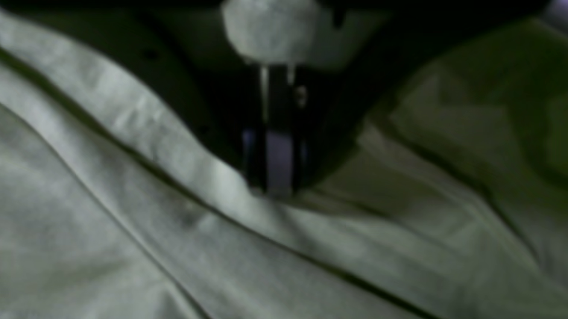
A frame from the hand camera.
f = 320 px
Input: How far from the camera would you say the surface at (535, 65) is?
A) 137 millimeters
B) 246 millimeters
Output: A
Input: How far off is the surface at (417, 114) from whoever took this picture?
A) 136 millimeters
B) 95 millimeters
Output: A
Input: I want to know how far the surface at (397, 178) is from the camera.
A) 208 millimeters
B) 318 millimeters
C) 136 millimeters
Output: C
